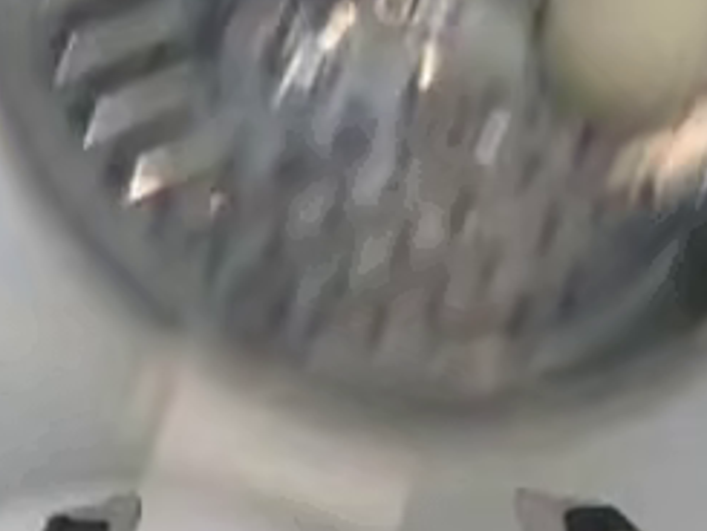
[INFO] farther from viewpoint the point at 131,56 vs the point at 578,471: point at 578,471
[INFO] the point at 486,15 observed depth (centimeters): 33.5
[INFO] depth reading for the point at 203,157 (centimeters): 31.5
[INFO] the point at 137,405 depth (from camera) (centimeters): 45.3
